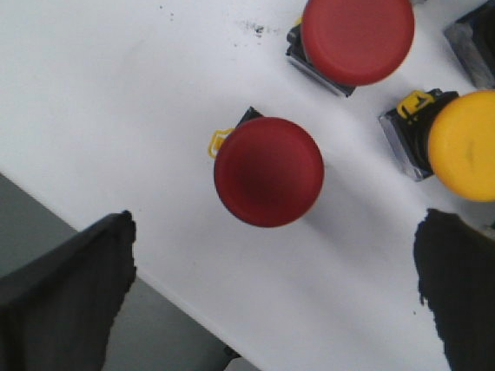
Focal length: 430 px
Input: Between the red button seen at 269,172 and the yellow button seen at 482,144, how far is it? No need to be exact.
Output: 73 millimetres
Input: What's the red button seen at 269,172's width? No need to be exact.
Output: 38 millimetres
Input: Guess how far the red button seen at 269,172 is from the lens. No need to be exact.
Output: 147 millimetres
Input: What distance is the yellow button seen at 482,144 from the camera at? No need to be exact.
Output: 147 millimetres
